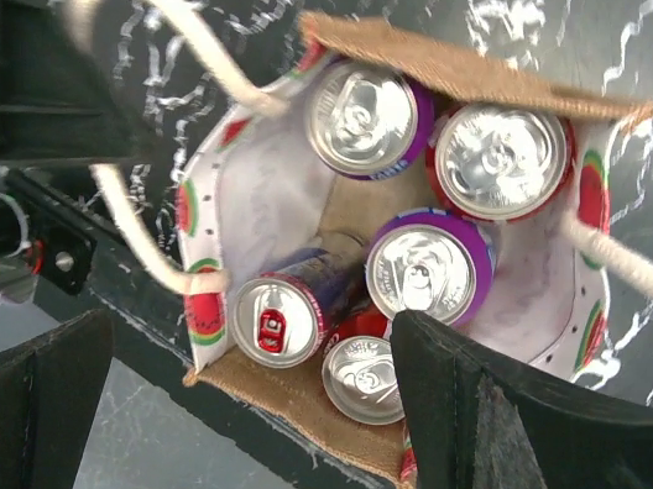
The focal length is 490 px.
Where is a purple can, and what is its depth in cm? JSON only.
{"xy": [370, 116], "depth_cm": 23.1}
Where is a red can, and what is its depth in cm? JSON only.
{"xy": [365, 320], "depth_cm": 27.4}
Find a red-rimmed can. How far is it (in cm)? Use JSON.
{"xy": [499, 161], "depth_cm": 21.4}
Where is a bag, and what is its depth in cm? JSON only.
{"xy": [257, 192], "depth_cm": 30.2}
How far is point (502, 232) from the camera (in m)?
0.32
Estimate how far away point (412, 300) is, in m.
0.24
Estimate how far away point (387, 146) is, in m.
0.23
